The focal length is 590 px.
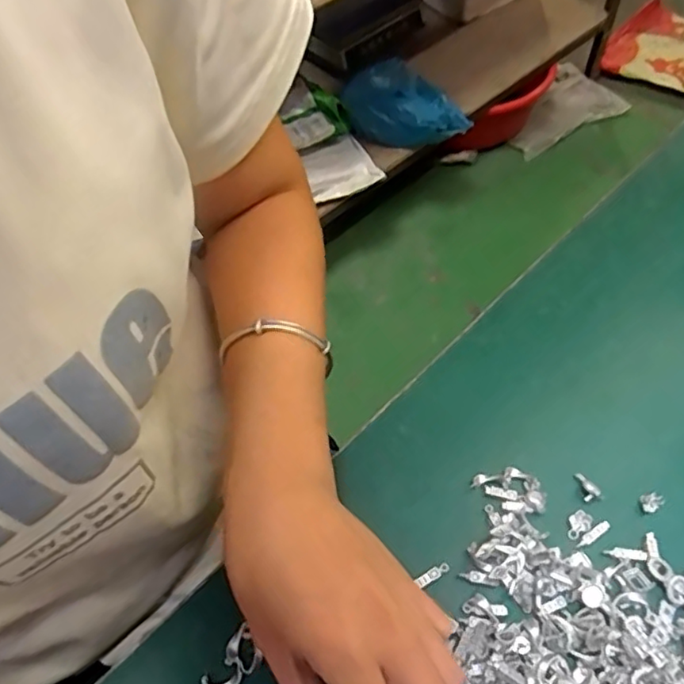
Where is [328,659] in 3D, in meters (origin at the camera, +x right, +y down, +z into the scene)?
(-0.005, 0.116, 0.214)

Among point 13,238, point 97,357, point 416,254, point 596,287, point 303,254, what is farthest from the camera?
point 416,254

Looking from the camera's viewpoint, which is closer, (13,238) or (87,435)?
(13,238)

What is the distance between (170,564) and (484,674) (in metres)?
0.17

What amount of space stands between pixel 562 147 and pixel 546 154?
0.06m

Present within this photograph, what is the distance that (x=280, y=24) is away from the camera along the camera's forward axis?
0.29m

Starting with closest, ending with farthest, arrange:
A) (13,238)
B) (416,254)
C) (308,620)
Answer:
1. (13,238)
2. (308,620)
3. (416,254)

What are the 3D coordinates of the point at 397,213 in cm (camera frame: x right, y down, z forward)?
(13.5, -31.1, 143.6)

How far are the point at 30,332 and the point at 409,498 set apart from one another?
21.3 centimetres

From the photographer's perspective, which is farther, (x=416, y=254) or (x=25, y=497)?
(x=416, y=254)

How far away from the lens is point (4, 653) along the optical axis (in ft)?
0.93

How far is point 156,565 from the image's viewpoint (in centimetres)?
31.9

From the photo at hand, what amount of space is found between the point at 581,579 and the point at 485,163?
1.40 m

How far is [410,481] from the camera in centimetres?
32.7

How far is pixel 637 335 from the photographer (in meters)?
0.38

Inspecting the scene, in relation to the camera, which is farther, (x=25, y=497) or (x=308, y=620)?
(x=308, y=620)

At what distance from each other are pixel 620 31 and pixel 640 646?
202.5 cm

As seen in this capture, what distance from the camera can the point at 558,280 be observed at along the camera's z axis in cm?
40.3

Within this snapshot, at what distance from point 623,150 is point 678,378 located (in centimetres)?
145.8

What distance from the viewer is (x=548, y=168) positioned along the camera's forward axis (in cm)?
157.2

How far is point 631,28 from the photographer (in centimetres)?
181.3

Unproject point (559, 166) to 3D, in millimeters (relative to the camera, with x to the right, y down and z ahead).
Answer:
(586, -472, 1582)

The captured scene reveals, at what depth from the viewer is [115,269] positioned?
200 millimetres
